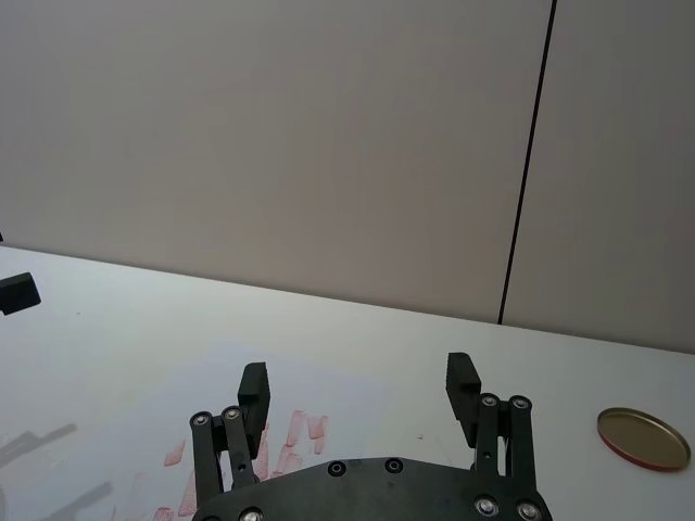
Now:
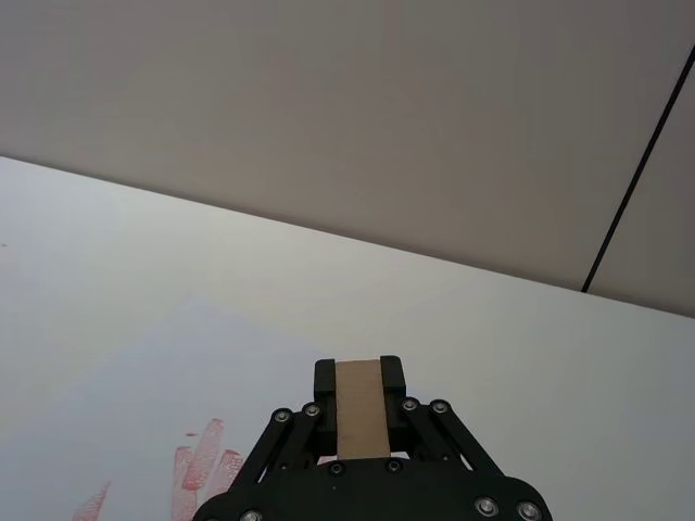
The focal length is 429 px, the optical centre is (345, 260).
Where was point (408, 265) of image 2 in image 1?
[372, 315]
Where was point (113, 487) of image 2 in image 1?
[185, 445]
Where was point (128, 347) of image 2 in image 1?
[181, 371]
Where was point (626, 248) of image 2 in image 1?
[516, 293]
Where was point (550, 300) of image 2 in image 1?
[469, 331]
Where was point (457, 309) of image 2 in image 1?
[406, 340]
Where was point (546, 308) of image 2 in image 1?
[467, 336]
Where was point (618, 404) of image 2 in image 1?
[510, 387]
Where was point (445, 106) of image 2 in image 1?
[387, 207]
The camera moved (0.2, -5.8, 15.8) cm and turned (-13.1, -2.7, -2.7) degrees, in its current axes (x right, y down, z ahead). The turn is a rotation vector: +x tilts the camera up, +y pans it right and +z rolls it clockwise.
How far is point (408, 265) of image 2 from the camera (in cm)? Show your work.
Same point in image 1: (372, 315)
Lens distortion: small
Corrected for the turn = (372, 315) rotated by (13.1, 2.7, 2.7) degrees = (392, 218)
Disparity in y = 218 - 265 = -47 px
Pixels from centre = 218 - 260 = -42 px
Depth = (focal length * move down - pixels from centre * move ahead) / disparity = (429 * (-5.8) - (-42) * 15.8) / (-47) = (-2488.2 - (-663.6)) / (-47) = -1824.6 / (-47) = 38.8 cm
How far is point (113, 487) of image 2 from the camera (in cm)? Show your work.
Same point in image 1: (185, 445)
Lens distortion: small
Corrected for the turn = (185, 445) rotated by (13.1, 2.7, 2.7) degrees = (212, 329)
Disparity in y = 329 - 487 = -158 px
Pixels from centre = 329 - 260 = 69 px
Depth = (focal length * move down - pixels from centre * move ahead) / disparity = (429 * (-5.8) - 69 * 15.8) / (-158) = (-2488.2 - 1090.2) / (-158) = -3578.4 / (-158) = 22.6 cm
